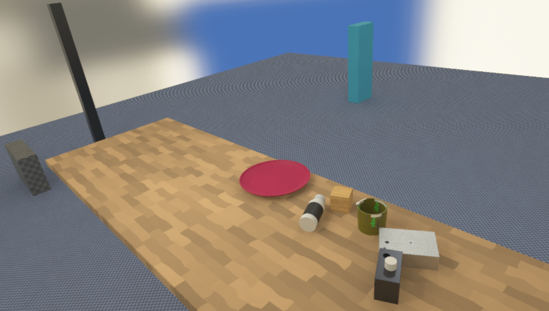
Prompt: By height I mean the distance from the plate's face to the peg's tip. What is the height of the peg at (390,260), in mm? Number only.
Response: 15

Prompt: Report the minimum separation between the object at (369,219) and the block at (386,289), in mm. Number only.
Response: 100

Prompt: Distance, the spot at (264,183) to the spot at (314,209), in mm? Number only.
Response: 253

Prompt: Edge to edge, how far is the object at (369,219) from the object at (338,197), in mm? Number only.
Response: 41

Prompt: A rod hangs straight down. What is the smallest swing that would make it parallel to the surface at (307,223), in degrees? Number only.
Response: 0

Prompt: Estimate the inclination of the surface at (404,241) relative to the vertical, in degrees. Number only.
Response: 90

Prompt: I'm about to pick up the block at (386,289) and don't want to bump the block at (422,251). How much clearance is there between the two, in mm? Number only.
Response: 10

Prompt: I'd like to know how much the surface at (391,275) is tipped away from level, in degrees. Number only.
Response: 0

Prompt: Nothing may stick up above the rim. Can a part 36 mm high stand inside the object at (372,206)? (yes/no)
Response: yes

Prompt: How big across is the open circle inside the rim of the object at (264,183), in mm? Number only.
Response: 210

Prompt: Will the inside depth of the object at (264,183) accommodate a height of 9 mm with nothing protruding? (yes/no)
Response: yes

